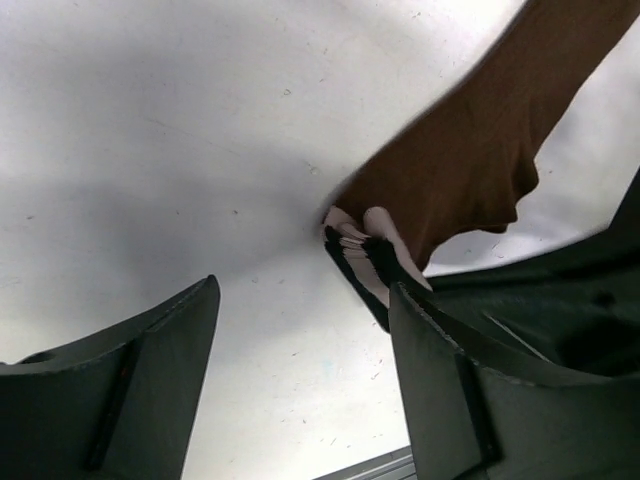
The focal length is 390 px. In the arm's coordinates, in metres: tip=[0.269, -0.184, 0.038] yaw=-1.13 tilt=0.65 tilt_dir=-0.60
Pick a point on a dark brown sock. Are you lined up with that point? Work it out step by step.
Dark brown sock: at (454, 174)
Spot straight below the gripper: (267, 252)
Error right in the image: about 0.106 m
Error up in the image: about 0.015 m
Image right, in the arm's axes = (cos(yaw), sin(yaw)) = (cos(-1.13), sin(-1.13)) = (0.427, -0.904)
Image up, in the arm's axes = (-sin(yaw), cos(yaw)) = (0.904, 0.427)
Move = error right * image right + error up * image up = 0.106 * (0.427, -0.904) + 0.015 * (0.904, 0.427) = (0.059, -0.089) m
Goal = tip + move = (0.269, -0.184) + (0.059, -0.089) = (0.328, -0.273) m
Distance to move = sqrt(0.059^2 + (-0.089)^2) = 0.107 m
Lined up (within 0.02 m)? 0.107 >= 0.02, so no
